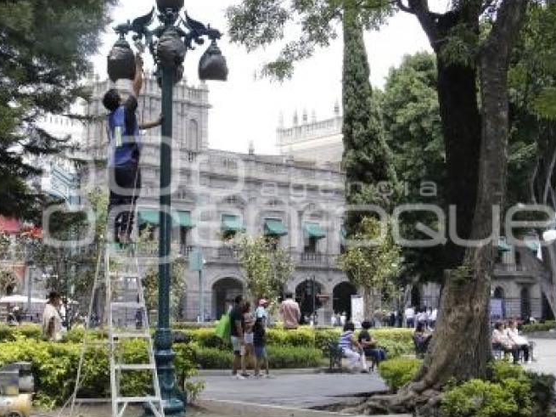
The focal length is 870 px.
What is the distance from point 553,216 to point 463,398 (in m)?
28.4

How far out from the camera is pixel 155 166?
47.2m

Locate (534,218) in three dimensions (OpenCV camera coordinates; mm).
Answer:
(11082, 440, 37772)

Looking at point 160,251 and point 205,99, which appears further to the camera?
point 205,99

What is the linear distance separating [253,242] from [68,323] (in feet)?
32.2

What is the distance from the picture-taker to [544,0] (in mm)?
13066

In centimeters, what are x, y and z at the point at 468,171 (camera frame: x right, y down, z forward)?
(263, -50, 1208)

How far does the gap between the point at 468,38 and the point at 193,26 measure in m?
3.71

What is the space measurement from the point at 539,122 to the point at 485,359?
2486cm

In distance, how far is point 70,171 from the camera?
2054 centimetres

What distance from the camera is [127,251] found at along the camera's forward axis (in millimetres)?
9904

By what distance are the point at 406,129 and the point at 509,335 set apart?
1684 cm

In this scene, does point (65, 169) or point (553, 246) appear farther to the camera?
point (553, 246)

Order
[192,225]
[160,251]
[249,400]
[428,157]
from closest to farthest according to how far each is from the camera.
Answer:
[160,251] < [249,400] < [428,157] < [192,225]

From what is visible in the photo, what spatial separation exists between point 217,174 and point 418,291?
1729 cm

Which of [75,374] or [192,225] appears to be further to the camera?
[192,225]

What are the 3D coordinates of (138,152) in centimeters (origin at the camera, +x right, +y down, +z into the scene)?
(-148, -60, 932)

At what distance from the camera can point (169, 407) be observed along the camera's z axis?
9.62m

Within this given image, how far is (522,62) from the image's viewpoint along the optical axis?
13.9 m

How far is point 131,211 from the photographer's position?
9226mm

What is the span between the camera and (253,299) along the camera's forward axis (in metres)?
34.4

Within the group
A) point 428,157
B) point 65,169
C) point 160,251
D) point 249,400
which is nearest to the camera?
point 160,251

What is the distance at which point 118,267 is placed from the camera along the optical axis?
1543 cm
